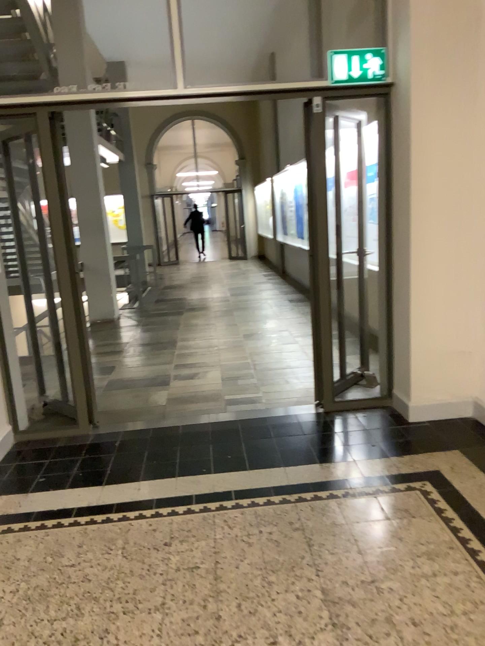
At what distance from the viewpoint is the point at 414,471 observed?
2855 millimetres

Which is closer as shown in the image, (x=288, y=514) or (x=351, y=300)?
(x=288, y=514)

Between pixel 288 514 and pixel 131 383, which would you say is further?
pixel 131 383

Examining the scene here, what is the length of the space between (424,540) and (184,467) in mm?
1386

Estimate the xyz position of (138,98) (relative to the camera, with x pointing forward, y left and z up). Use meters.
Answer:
(3.33, 0.65, 1.39)

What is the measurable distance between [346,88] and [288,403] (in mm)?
2191

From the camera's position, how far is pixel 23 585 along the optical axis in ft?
7.13

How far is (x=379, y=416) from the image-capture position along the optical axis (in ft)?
11.9

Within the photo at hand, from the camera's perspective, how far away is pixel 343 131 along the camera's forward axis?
386 centimetres

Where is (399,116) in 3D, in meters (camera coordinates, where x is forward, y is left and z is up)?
(3.20, -0.93, 1.23)

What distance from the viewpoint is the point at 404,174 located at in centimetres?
324

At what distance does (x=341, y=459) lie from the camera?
10.0 feet

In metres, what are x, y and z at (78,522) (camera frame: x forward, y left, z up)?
(2.60, 0.80, -0.98)

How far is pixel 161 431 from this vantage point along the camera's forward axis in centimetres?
362

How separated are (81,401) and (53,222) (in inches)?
47.9

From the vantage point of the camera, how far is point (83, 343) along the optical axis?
3.61 m

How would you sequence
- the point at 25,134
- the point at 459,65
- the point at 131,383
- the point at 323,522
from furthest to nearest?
the point at 131,383 → the point at 25,134 → the point at 459,65 → the point at 323,522

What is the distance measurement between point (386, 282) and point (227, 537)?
2.25m

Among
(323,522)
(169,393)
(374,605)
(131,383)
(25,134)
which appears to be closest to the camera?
(374,605)

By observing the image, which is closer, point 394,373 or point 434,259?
point 434,259

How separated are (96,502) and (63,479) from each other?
0.38m

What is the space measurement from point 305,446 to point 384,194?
1.84 meters

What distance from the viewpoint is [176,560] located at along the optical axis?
7.45ft
